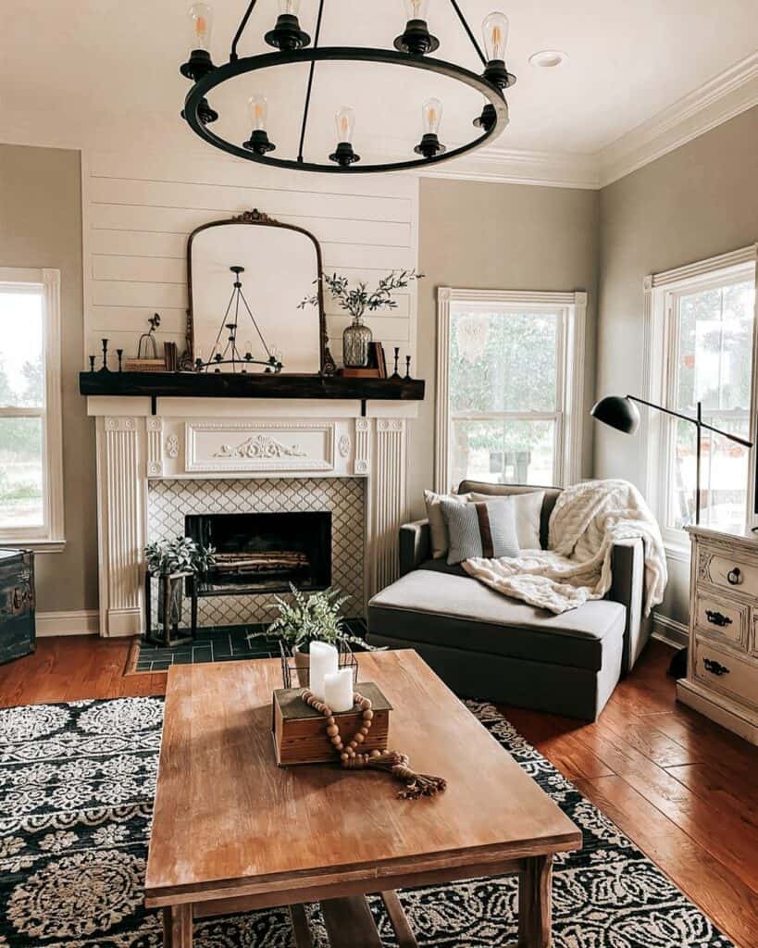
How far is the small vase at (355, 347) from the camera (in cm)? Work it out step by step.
Edges: (357, 319), (357, 369)
Real span ≈ 29.3 cm
Span in pixels = 369 − 319 = 50 px
Focal length ≈ 790 px
Distance = focal length × real span / span in pixels = 790 × 29.3 / 50 = 462.9 cm
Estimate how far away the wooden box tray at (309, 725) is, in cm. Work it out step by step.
Edges: (272, 729), (390, 719)
Real span ≈ 28.8 cm
Span in pixels = √((390 − 272)² + (729 − 719)²) = 118 px
Distance = focal length × real span / span in pixels = 790 × 28.8 / 118 = 192.8 cm
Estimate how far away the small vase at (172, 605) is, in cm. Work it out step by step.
Edges: (171, 575), (170, 626)
Real span ≈ 28.6 cm
Span in pixels = √((171 − 170)² + (626 − 575)²) = 51 px
Distance = focal length × real span / span in pixels = 790 × 28.6 / 51 = 443.0 cm
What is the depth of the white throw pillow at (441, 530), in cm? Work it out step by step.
Edges: (435, 492), (435, 559)
Real span ≈ 37.1 cm
Span in pixels = 559 − 492 = 67 px
Distance = focal length × real span / span in pixels = 790 × 37.1 / 67 = 437.4 cm
